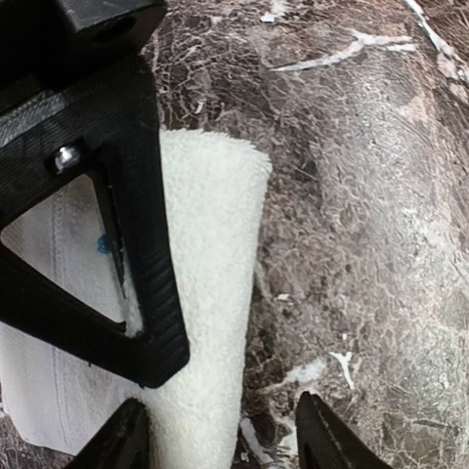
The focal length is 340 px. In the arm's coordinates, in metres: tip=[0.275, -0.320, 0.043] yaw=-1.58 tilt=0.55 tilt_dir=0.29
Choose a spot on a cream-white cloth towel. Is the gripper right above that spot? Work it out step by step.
Cream-white cloth towel: pixel (59, 398)
Where the gripper would land: (222, 413)
Error right in the image ≈ -0.081 m
Error up in the image ≈ -0.016 m, ignoring height (the point only appears above the landing spot because of the viewpoint)
Image right, in the arm's axes = (cos(yaw), sin(yaw)) = (cos(-1.58), sin(-1.58)) = (-0.009, -1.000)
Image up, in the arm's axes = (-sin(yaw), cos(yaw)) = (1.000, -0.009)
Move = error right × image right + error up × image up = -0.081 × (-0.009, -1.000) + (-0.016) × (1.000, -0.009) = (-0.015, 0.081) m
Target = tip + move = (0.275, -0.320) + (-0.015, 0.081) = (0.260, -0.239) m
Length of the move = √((-0.015)² + 0.081²) = 0.082 m
Lined up (within 0.02 m)? 0.082 ≥ 0.02, so no
